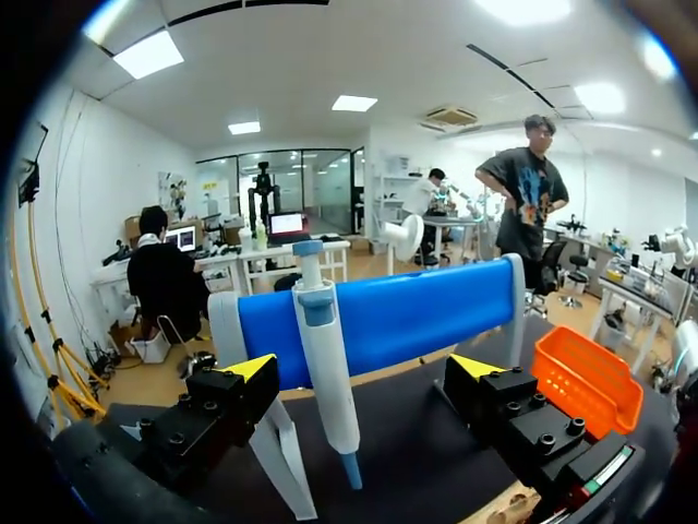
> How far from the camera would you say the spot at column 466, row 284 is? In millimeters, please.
The depth is 193 mm.
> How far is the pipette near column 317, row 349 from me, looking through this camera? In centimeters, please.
It's about 12.2 cm away.
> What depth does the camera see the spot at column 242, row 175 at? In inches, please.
187.9 in or so.
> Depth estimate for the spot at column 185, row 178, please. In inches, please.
142.6 in or so.
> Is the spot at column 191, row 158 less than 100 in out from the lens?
No
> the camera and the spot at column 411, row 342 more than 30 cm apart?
No
